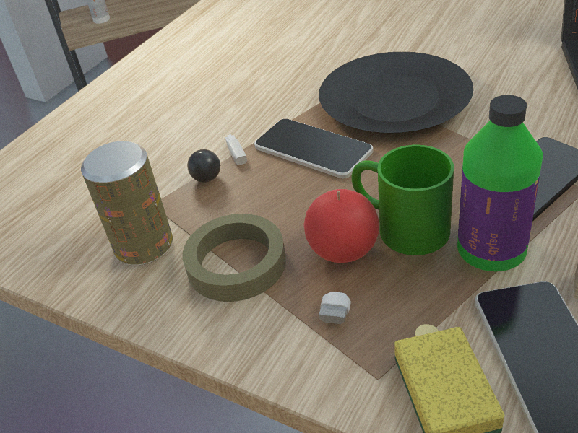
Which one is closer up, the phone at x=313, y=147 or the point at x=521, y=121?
point at x=521, y=121

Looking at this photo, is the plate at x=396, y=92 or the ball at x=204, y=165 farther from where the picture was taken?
plate

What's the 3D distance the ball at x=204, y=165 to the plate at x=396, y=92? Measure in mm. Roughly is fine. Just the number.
295

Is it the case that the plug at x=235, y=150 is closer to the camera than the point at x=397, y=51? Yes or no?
Yes

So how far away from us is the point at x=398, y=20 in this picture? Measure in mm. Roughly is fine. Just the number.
1084

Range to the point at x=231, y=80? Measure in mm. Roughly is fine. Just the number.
1003

